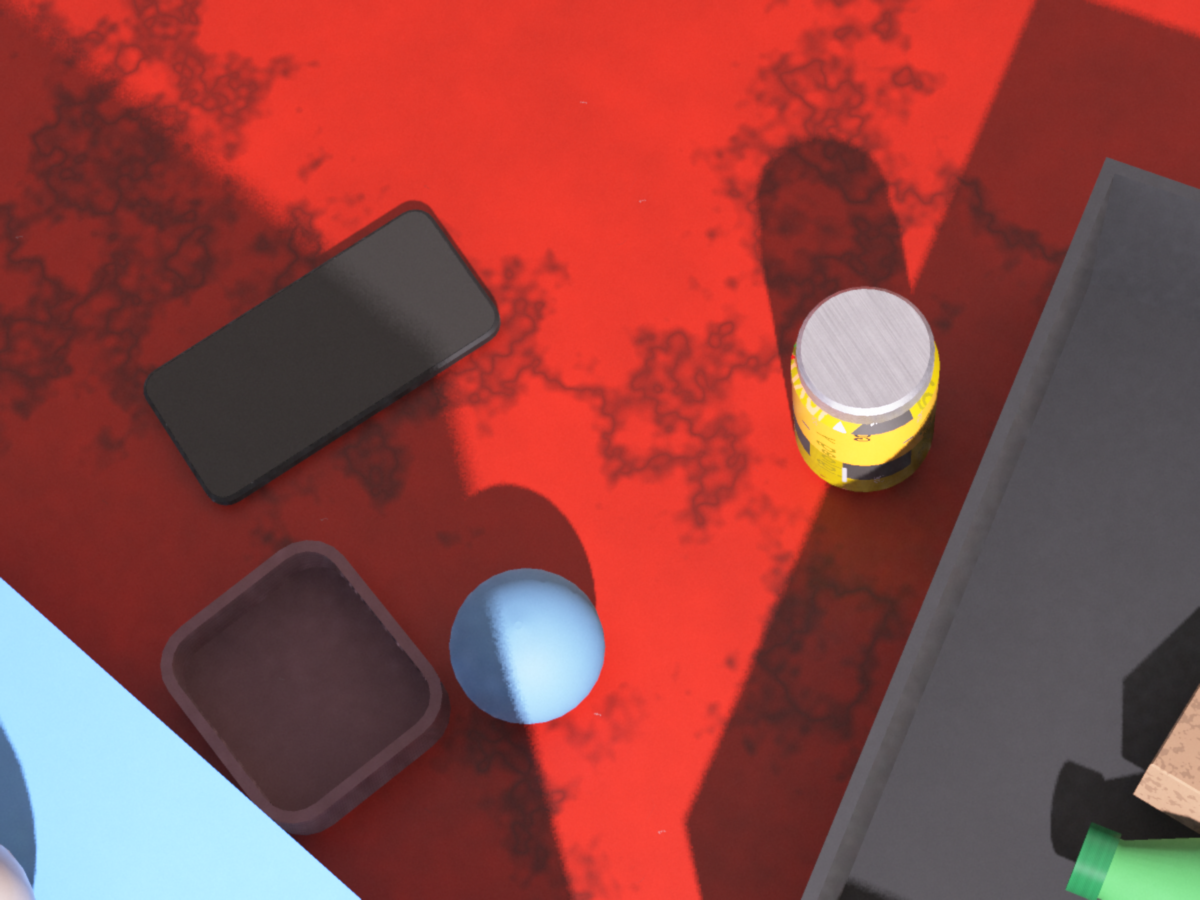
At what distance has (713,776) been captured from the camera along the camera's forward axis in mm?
1140

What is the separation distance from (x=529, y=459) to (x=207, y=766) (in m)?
0.393

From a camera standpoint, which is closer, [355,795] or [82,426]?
[355,795]

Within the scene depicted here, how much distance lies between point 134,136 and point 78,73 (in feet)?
0.151

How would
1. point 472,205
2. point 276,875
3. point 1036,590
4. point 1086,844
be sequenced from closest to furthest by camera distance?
1. point 276,875
2. point 1086,844
3. point 1036,590
4. point 472,205

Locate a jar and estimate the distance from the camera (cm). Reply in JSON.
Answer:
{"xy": [864, 389], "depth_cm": 108.5}

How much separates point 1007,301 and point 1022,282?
0.012 meters

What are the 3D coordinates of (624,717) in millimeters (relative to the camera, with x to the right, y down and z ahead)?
(11, 117, 1152)

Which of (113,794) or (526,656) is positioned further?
(526,656)

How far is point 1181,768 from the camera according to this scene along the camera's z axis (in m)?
1.074

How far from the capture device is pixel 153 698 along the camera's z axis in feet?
3.851

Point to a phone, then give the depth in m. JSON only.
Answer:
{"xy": [321, 356], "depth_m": 1.212}

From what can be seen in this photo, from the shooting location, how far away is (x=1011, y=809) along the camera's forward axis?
1.121 meters

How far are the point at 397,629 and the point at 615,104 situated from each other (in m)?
0.280

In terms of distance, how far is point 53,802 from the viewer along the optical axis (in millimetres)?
825

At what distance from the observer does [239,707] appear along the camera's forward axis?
45.90 inches

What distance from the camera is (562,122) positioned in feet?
4.100

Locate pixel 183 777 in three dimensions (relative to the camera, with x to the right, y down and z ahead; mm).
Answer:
(-130, 102, 824)

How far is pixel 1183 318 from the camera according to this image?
3.893 feet
